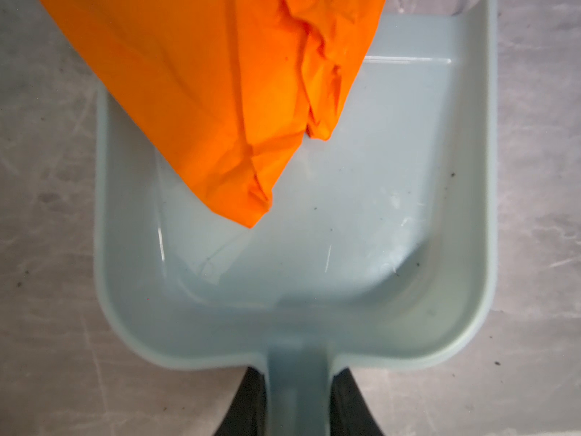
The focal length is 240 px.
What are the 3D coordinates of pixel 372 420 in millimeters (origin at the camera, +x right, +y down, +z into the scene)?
(23, 52, 67)

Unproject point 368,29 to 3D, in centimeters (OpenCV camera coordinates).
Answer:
(2.5, -5.7, 7.7)

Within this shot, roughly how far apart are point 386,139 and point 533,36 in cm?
6.9

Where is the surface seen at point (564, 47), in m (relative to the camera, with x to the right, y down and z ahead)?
(0.108, -0.063, 0.092)

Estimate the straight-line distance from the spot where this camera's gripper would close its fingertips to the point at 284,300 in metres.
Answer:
0.020

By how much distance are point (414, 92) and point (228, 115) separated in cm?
6.9

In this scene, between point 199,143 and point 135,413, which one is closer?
point 199,143

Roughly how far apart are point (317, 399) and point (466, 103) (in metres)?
0.108

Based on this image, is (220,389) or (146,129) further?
(220,389)

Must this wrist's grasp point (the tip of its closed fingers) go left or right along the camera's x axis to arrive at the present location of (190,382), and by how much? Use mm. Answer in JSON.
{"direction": "left", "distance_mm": 44}

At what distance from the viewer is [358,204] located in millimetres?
93

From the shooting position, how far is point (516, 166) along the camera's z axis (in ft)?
0.316

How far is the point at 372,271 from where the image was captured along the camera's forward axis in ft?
0.313

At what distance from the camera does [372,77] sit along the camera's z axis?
9.0 centimetres

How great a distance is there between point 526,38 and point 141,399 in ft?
0.674

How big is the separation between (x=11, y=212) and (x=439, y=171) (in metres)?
0.164

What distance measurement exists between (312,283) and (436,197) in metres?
0.058

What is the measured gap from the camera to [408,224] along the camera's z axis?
0.094 metres

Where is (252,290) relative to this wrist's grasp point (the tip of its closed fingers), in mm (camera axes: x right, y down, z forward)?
(-17, -23, 1)

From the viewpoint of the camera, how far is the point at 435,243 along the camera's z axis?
93 millimetres

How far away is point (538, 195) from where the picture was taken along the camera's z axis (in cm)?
9.8

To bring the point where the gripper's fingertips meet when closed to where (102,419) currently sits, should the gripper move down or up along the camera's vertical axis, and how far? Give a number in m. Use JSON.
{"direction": "down", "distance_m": 0.029}

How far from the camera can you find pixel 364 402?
0.073 m

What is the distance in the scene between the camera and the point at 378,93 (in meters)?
0.090
